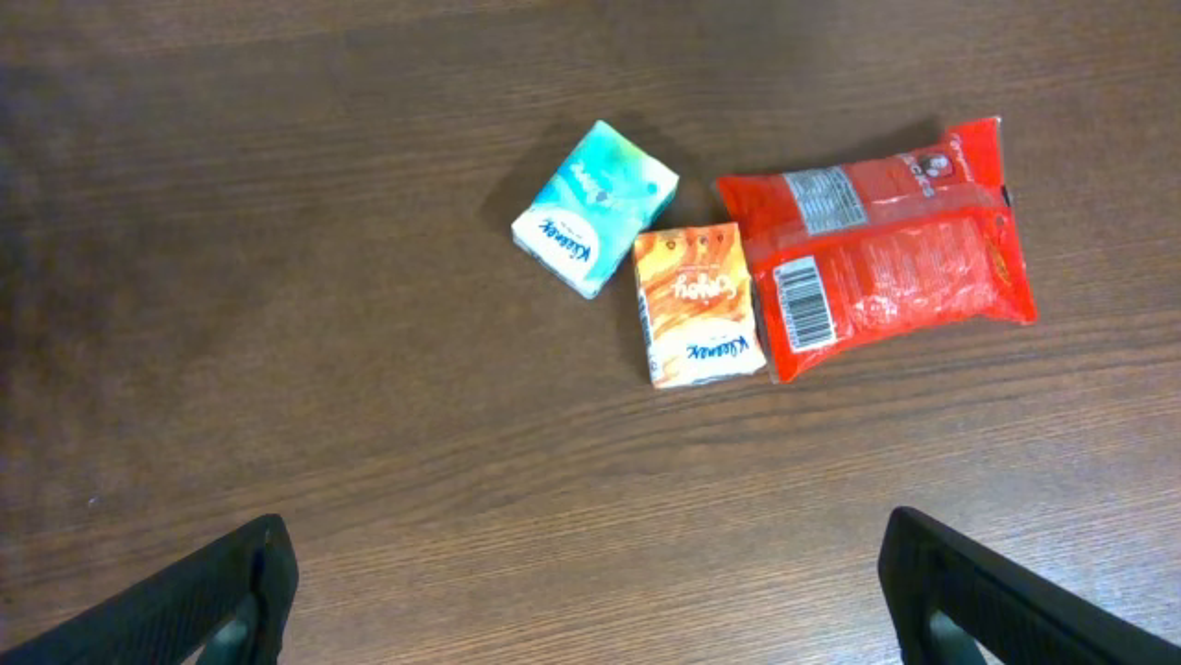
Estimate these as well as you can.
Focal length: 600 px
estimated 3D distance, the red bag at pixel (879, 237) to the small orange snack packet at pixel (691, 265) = 95 mm
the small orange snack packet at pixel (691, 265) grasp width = 53 mm
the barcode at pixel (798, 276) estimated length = 44 mm
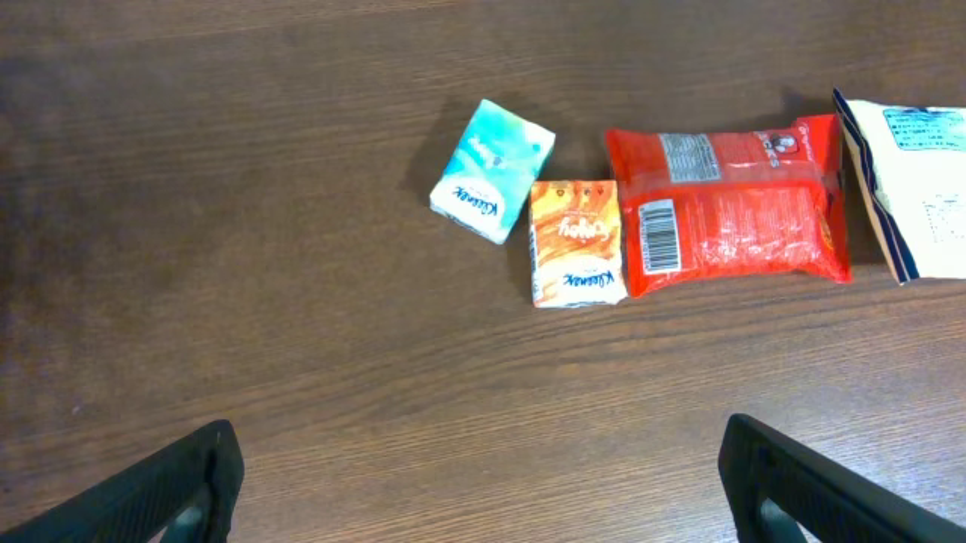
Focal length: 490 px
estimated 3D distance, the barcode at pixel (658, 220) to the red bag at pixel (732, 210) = 46 mm
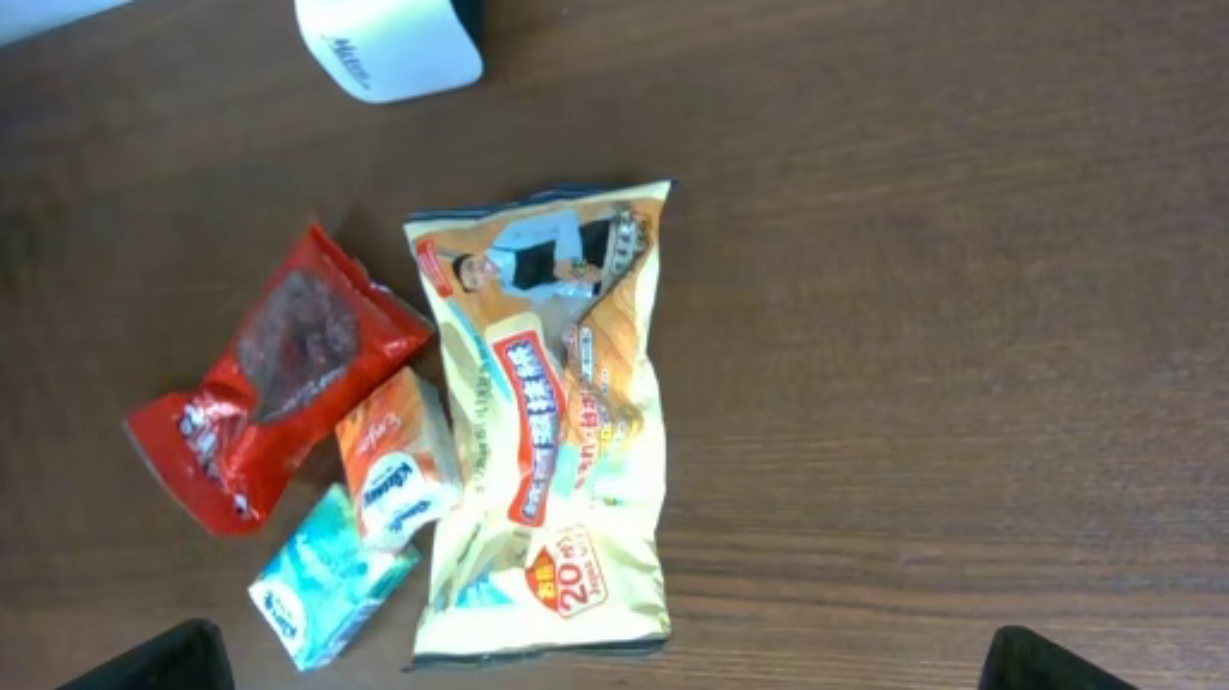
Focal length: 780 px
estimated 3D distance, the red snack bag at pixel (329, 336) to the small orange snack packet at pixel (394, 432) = 73 mm
